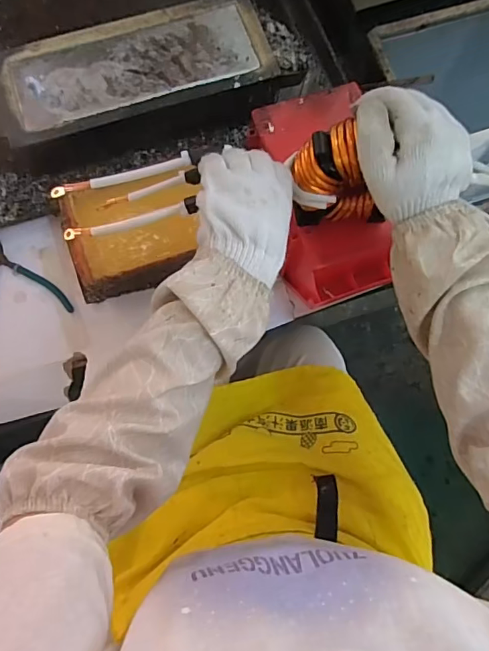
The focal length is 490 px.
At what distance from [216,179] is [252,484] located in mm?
356

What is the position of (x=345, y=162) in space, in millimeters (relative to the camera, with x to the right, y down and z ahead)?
(85, -137, 407)

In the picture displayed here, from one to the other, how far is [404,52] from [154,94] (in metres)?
0.745

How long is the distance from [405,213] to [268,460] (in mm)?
325

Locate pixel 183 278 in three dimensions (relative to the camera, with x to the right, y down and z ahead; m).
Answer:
(-0.043, -0.034, 0.347)

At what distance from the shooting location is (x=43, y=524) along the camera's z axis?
301 millimetres

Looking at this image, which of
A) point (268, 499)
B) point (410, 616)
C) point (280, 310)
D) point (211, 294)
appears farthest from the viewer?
point (280, 310)

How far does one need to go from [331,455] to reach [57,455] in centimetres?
36.5

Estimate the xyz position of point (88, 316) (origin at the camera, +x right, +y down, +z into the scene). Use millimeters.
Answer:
(-196, -11, 605)

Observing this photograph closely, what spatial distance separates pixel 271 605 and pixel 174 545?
0.935 feet

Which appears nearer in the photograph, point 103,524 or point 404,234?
point 103,524

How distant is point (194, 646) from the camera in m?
0.239

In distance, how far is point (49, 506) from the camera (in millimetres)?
313

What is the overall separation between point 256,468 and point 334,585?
28.5 centimetres

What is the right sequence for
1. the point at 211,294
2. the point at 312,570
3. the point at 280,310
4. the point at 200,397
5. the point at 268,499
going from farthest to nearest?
the point at 280,310
the point at 268,499
the point at 200,397
the point at 211,294
the point at 312,570

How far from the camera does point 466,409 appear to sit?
38.3 cm

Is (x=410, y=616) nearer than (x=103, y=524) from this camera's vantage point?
Yes

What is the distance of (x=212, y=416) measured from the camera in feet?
1.969

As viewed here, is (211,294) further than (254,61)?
No

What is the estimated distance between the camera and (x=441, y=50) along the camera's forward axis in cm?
101.6

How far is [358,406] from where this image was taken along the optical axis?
0.678 metres

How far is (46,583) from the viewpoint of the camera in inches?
10.38

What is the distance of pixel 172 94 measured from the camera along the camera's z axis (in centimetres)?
58.6
